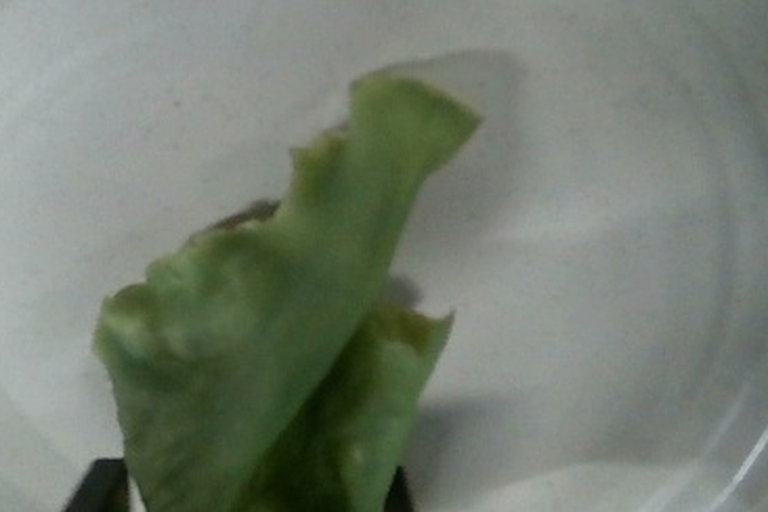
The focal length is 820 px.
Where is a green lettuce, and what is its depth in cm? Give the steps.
Position in the image: (269, 372)
Endpoints: (98, 317), (418, 395)
Apparent size = √((418 − 98)² + (395 − 317)²) = 329 px
Real size ≈ 4.9 cm
Distance from the camera = focal length × real size ÷ apparent size = 820 × 4.9 ÷ 329 = 12.2 cm
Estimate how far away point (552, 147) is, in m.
0.12
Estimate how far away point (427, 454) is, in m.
0.15
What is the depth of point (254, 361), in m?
0.11
